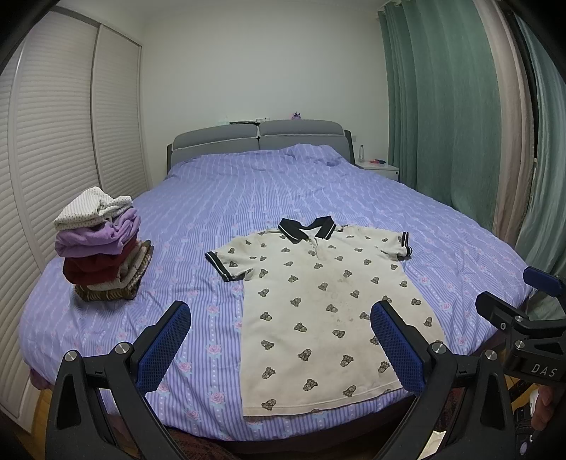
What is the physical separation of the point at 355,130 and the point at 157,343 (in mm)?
2550

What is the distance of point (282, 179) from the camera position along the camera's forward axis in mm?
1089

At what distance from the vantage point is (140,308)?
0.363m

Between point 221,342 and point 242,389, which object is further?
point 221,342

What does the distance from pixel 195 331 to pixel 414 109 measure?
231.9cm

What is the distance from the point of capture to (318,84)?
73.28 inches

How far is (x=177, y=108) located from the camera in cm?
181.8

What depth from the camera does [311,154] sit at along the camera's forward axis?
150.4 centimetres

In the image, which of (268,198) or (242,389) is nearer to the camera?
(242,389)

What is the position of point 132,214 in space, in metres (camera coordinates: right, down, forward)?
(-0.338, -0.057, 0.414)

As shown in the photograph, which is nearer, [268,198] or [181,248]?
[181,248]

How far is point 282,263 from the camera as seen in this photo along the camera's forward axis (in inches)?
18.64

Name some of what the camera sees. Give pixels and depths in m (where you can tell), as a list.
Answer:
- purple striped cover [268, 191]: 0.912 m
- cream polo shirt [318, 304]: 0.377 m
- nightstand [378, 170]

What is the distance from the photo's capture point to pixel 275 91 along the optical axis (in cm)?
188.3

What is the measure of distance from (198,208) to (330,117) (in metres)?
1.920

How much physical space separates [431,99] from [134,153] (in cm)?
287.6

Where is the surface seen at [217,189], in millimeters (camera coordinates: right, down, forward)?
(-310, -250, 1030)

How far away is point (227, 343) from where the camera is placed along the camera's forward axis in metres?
0.322
